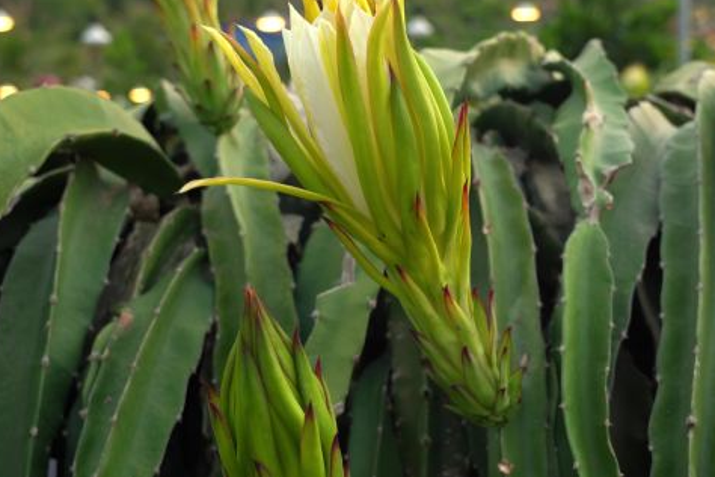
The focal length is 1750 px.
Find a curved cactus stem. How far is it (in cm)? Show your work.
Location: (634, 212)
Edges: (613, 369), (652, 106)
Span in pixels = √((652 - 613)² + (369 - 106)²) = 266 px
Physical span ≈ 18.9 cm
Depth = focal length × physical span / span in pixels = 1750 × 18.9 / 266 = 124.3 cm
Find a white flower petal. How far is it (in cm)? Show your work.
Location: (322, 100)
Edges: (294, 17), (364, 212)
Span in pixels = √((364 - 294)² + (212 - 17)²) = 207 px
Physical span ≈ 11.0 cm
Depth = focal length × physical span / span in pixels = 1750 × 11.0 / 207 = 93.0 cm
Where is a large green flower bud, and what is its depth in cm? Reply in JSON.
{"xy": [386, 171], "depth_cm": 92.7}
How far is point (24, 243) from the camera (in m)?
1.232
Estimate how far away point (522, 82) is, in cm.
136.8
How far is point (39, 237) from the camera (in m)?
1.235
